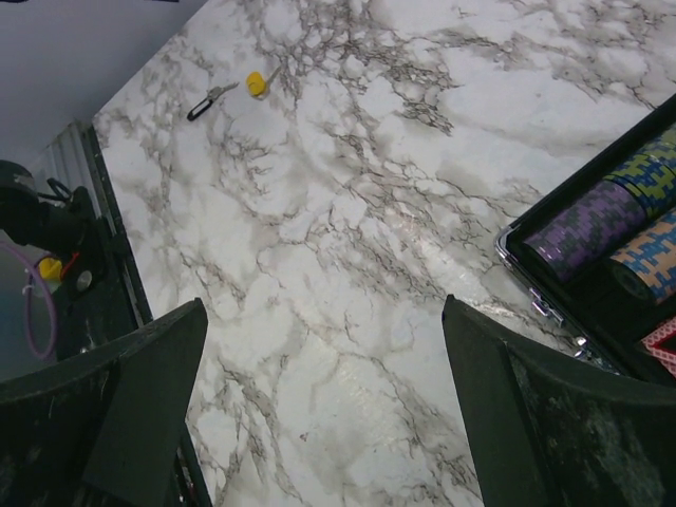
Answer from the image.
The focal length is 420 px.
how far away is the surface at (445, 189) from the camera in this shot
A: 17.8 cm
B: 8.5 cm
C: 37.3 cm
C
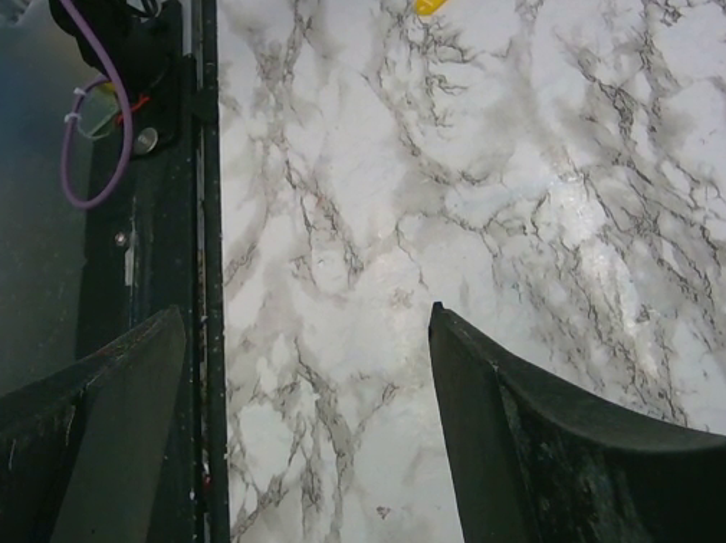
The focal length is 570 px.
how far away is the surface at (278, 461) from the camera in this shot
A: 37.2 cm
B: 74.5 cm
A
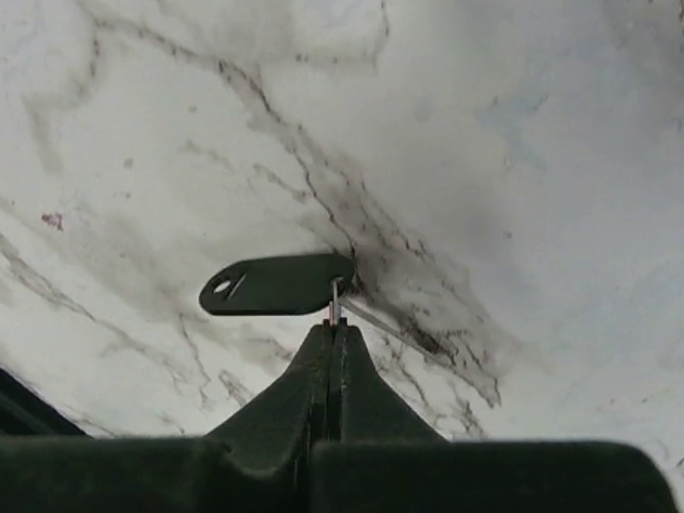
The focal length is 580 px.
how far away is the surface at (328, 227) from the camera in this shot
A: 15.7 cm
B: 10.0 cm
A
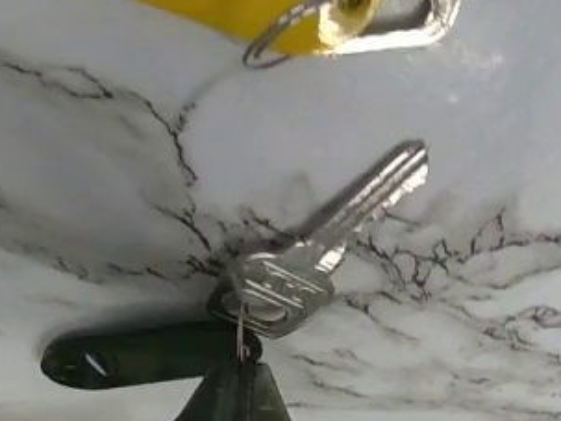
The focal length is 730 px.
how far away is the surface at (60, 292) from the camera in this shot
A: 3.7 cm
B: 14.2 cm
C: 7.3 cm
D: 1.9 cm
B
